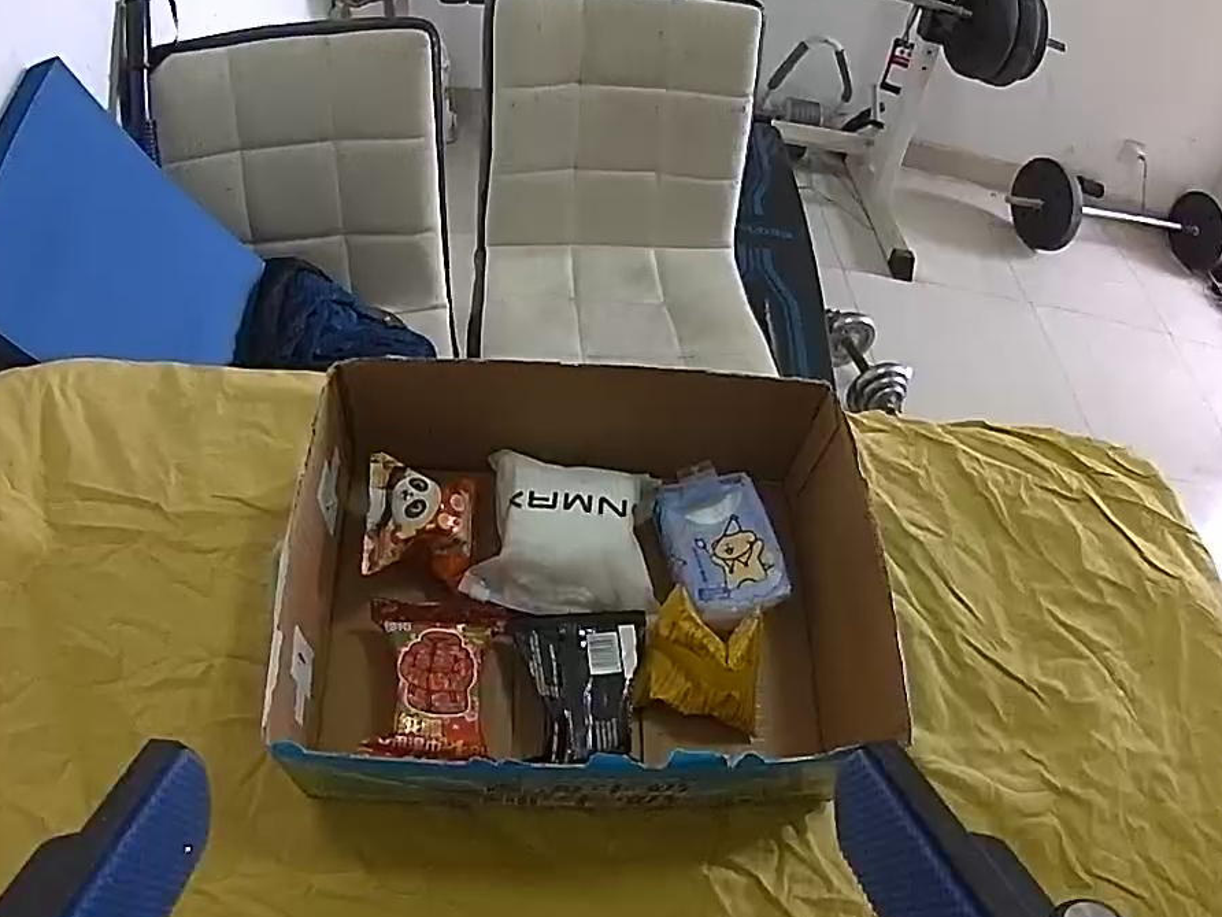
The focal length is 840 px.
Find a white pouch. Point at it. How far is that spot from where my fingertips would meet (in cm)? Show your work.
Where the fingertips would meet: at (515, 729), depth ≈ 13.1 cm
White pouch: at (566, 529), depth ≈ 51.4 cm
Ahead = object depth - fingertip depth = 51.4 - 13.1 = 38.3 cm
Right of the fingertips ≈ 3.0 cm
Down from the fingertips ≈ -2.3 cm
Distance = √(ahead² + right² + down²) = √(38.3² + 3.0² + (-2.3)²) = 38.5 cm
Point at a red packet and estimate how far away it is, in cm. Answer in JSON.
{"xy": [437, 681], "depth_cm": 48.1}
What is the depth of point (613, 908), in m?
0.44
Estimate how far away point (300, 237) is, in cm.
106.1
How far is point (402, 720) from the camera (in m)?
0.46
